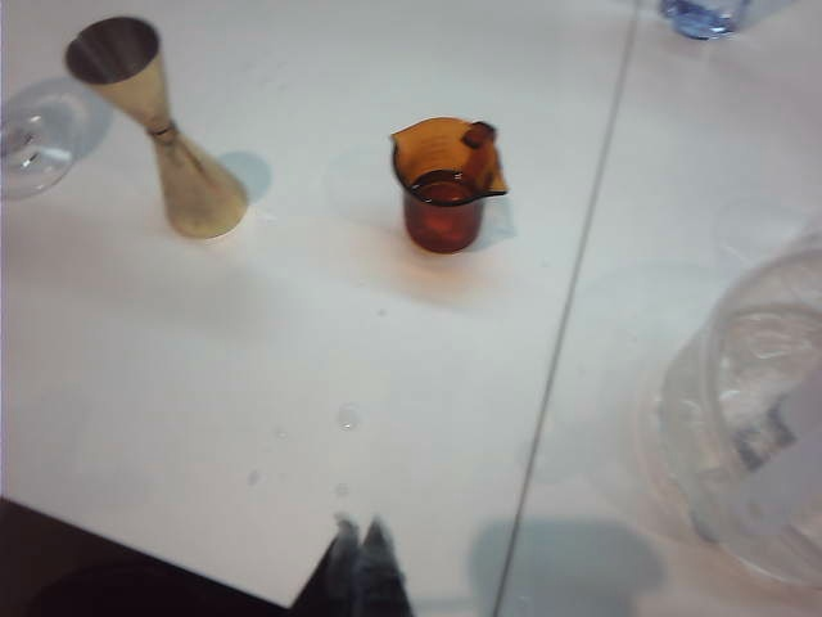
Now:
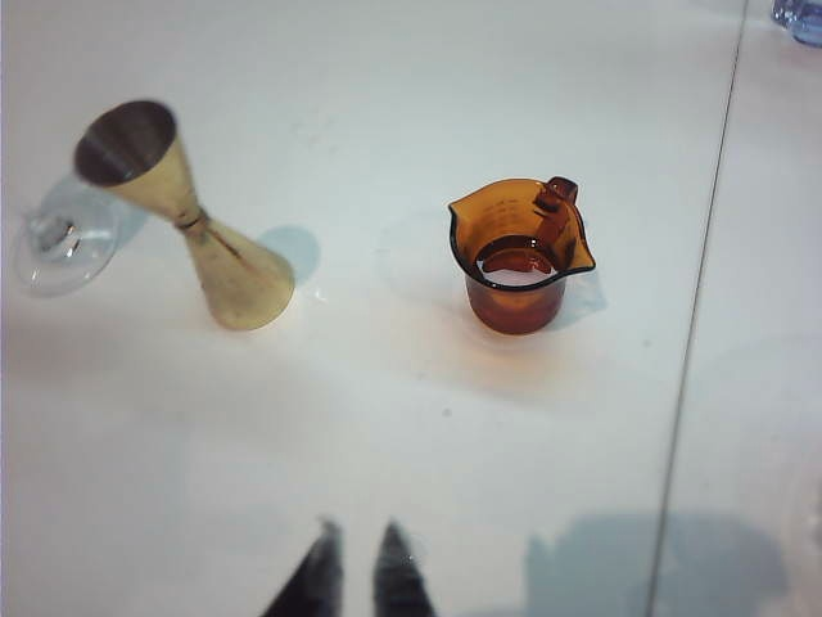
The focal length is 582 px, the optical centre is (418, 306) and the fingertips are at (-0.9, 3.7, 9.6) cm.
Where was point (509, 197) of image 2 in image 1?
[441, 134]
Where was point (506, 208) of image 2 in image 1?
[439, 144]
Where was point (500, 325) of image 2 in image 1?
[429, 244]
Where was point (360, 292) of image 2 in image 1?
[307, 212]
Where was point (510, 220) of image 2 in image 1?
[441, 155]
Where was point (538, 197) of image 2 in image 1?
[465, 135]
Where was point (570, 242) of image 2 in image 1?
[489, 173]
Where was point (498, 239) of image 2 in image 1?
[431, 172]
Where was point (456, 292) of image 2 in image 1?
[392, 216]
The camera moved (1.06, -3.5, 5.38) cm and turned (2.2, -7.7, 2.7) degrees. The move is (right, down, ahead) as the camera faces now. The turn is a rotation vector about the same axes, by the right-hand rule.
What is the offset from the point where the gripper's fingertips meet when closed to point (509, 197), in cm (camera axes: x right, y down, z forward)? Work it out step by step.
Match in image 1: (441, 134)
Lens distortion: small
Corrected for the turn = (441, 134) rotated by (-2.2, 7.7, -2.7) degrees = (512, 153)
Disparity in y = 153 − 197 = -44 px
Pixels from centre = 153 − 306 = -153 px
Depth = (focal length × move down − pixels from centre × move ahead) ÷ disparity = (582 × (-3.5) − (-153) × 5.38) ÷ (-44) = (-2037 − (-823.14)) ÷ (-44) = -1213.86 ÷ (-44) = 27.6 cm
Right of the camera = (x − centre x) × depth ÷ focal length = (509 − 418) × 27.6 ÷ 582 = 4.3 cm
Down from the camera = (y − centre y) × depth ÷ focal length = (197 − 306) × 27.6 ÷ 582 = -5.2 cm
From the fingertips = (right, down, depth) − fingertips = (4.3, -5.2, 27.6) − (-0.9, 3.7, 9.6) = (5.2, -8.9, 18.0) cm
Between the fingers? no
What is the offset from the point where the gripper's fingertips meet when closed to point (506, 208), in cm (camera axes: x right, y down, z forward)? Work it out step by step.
Match in image 1: (439, 144)
Lens distortion: small
Corrected for the turn = (439, 144) rotated by (-2.2, 7.7, -2.7) degrees = (510, 163)
Disparity in y = 163 − 208 = -45 px
Pixels from centre = 163 − 306 = -143 px
Depth = (focal length × move down − pixels from centre × move ahead) ÷ disparity = (582 × (-3.5) − (-143) × 5.38) ÷ (-45) = (-2037 − (-769.34)) ÷ (-45) = -1267.66 ÷ (-45) = 28.2 cm
Right of the camera = (x − centre x) × depth ÷ focal length = (506 − 418) × 28.2 ÷ 582 = 4.3 cm
Down from the camera = (y − centre y) × depth ÷ focal length = (208 − 306) × 28.2 ÷ 582 = -4.7 cm
From the fingertips = (right, down, depth) − fingertips = (4.3, -4.7, 28.2) − (-0.9, 3.7, 9.6) = (5.2, -8.4, 18.6) cm
Between the fingers? no
